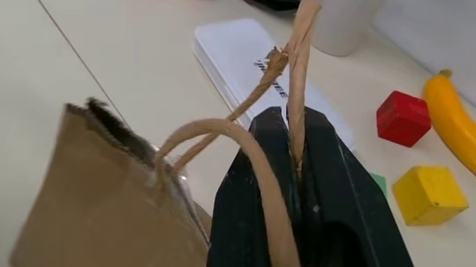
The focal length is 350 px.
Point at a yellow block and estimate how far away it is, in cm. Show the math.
Location: (428, 196)
Opposite edges: (414, 166), (442, 222)
Span in pixels = √((442 − 414)² + (222 − 166)²) = 63 px
Actual span ≈ 6.0 cm
Distance = focal length × actual span ÷ span in pixels = 350 × 6.0 ÷ 63 = 33.3 cm
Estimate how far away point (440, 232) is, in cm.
33.1
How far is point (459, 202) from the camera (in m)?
0.311
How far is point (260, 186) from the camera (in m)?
0.061
